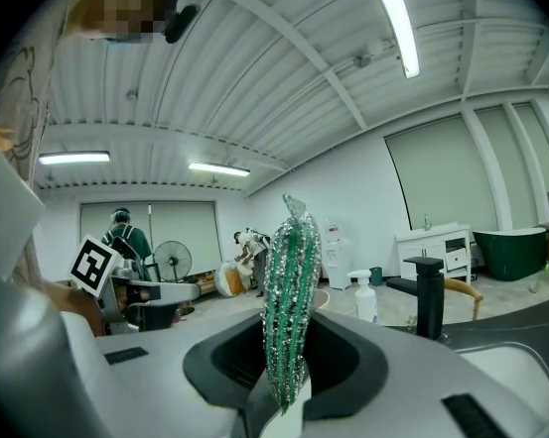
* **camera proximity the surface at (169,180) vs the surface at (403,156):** the surface at (403,156)
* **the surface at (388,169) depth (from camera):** 2.13 meters
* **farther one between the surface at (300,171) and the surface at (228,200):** the surface at (228,200)
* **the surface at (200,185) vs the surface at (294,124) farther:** the surface at (200,185)
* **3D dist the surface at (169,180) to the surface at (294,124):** 3.10 meters
